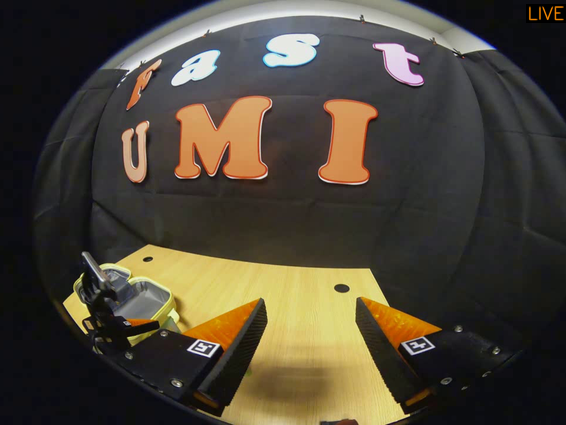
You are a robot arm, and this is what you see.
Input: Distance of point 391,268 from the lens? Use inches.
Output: 25.9 inches
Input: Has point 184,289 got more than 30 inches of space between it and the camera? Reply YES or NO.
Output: NO
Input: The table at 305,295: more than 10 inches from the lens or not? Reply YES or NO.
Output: YES
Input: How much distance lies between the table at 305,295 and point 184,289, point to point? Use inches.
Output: 16.1 inches
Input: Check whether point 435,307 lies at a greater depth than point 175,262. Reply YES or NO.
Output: NO
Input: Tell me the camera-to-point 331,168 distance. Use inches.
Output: 21.5 inches
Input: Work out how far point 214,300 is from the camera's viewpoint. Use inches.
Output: 19.9 inches
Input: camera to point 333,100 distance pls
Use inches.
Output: 17.9 inches
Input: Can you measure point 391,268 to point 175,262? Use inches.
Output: 36.0 inches
